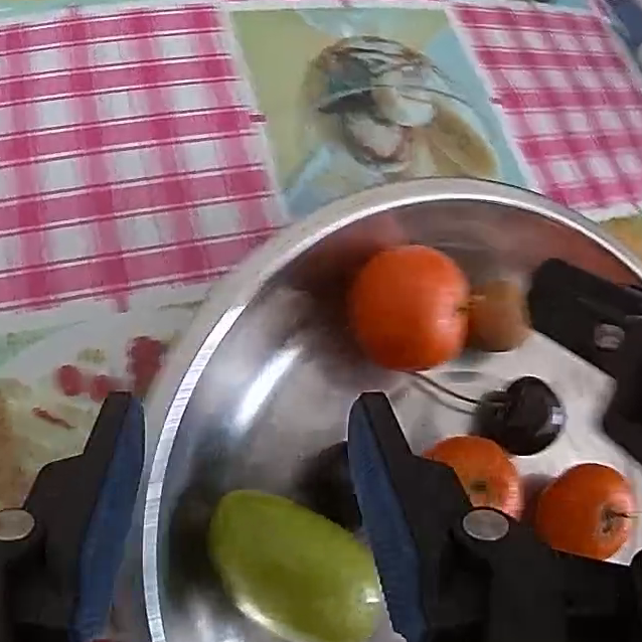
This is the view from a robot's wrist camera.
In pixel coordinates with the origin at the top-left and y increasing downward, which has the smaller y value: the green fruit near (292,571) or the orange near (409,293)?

the orange

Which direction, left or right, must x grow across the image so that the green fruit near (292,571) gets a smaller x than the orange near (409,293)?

right

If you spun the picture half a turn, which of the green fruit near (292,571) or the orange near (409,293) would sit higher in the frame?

the green fruit

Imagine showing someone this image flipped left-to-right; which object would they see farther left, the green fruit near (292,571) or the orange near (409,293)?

the orange

